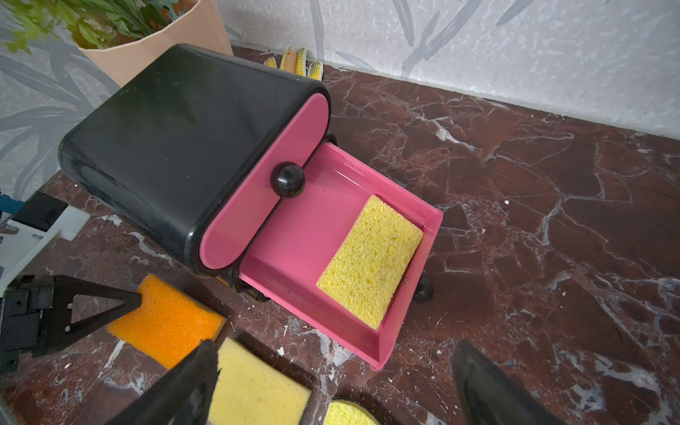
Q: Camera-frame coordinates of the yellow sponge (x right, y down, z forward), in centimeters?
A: (4.3, 4.8, 26.7)
